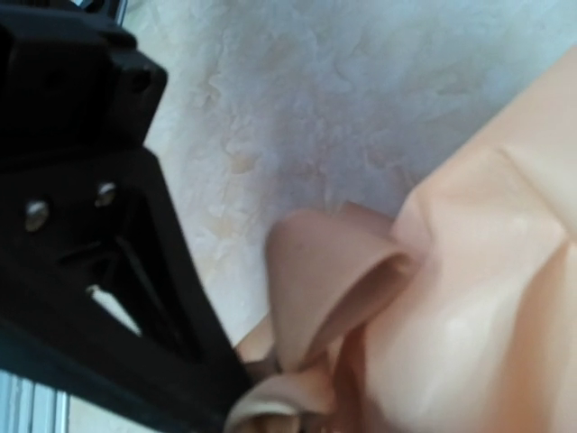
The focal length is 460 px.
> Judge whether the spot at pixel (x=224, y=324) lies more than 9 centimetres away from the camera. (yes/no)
yes
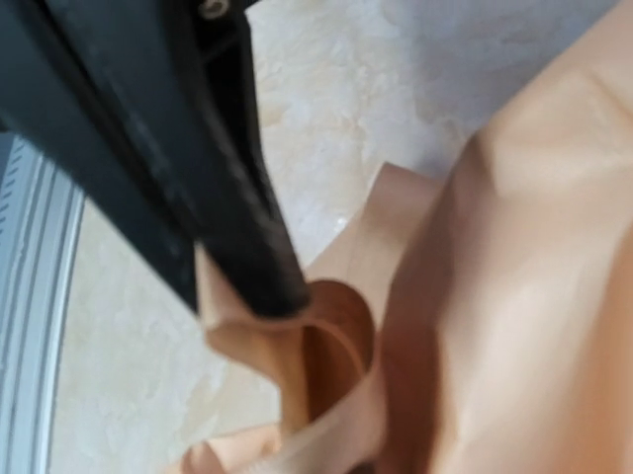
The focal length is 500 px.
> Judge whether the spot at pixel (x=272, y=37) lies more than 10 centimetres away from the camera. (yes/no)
yes
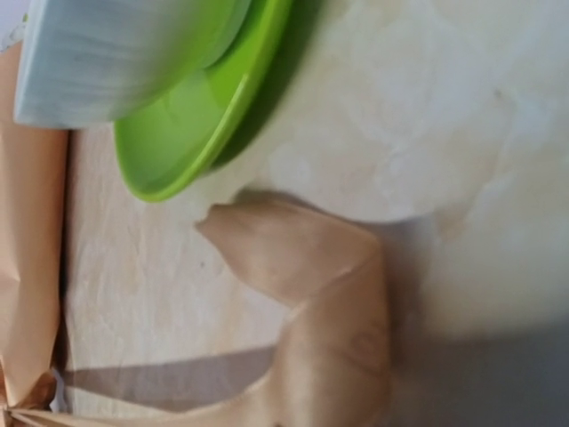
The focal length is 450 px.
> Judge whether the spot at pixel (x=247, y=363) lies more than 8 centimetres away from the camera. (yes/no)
yes
